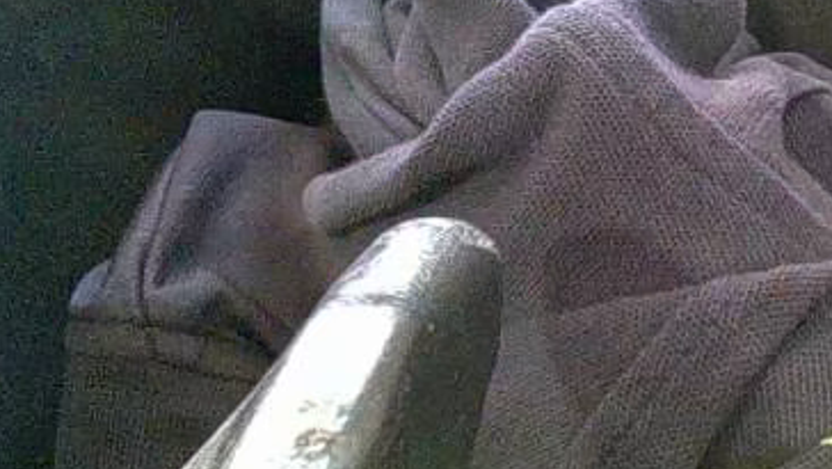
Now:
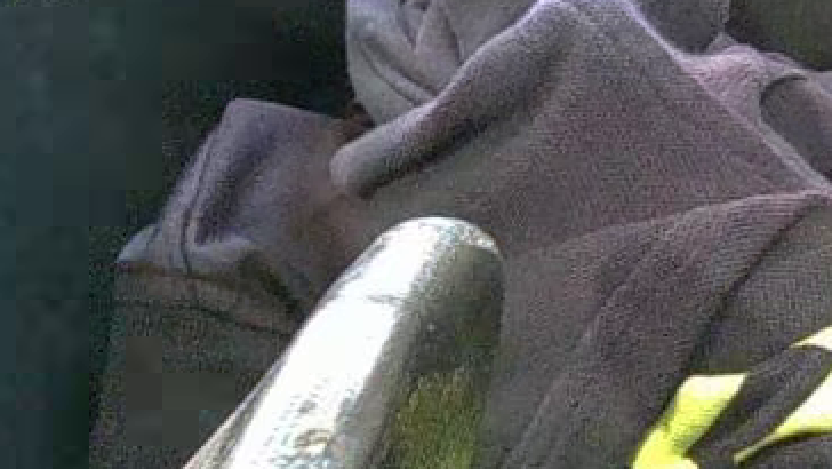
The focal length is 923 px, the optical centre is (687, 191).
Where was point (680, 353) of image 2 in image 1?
[694, 451]
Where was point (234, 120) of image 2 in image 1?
[200, 135]
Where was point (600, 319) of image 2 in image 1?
[601, 409]
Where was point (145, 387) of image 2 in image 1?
[104, 454]
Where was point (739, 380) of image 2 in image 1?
out of view
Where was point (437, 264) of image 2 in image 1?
on the gripper
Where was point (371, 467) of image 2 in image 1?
on the gripper
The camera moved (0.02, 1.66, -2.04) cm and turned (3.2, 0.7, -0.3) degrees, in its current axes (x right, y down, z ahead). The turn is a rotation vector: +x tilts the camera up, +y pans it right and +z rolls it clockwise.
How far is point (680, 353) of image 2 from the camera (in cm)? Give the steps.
In image 1: (694, 451)
Lens distortion: small
Without the rotation = (694, 451) rotated by (-3.2, -0.7, 0.3) degrees = (681, 508)
Disparity in y = 508 − 353 = 155 px
Pixels from centre = 508 − 191 = 317 px
Depth = (focal length × move down − pixels from centre × move ahead) / disparity = (923 × 1.66 − 317 × (-2.04)) / 155 = (1532.18 − (-646.68)) / 155 = 2178.86 / 155 = 14.1 cm
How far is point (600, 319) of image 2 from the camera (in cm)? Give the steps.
In image 1: (601, 409)
Lens distortion: small
Without the rotation = (601, 409) rotated by (-3.2, -0.7, 0.3) degrees = (587, 464)
Disparity in y = 464 − 319 = 145 px
Pixels from centre = 464 − 191 = 273 px
Depth = (focal length × move down − pixels from centre × move ahead) / disparity = (923 × 1.66 − 273 × (-2.04)) / 145 = (1532.18 − (-556.92)) / 145 = 2089.1 / 145 = 14.4 cm
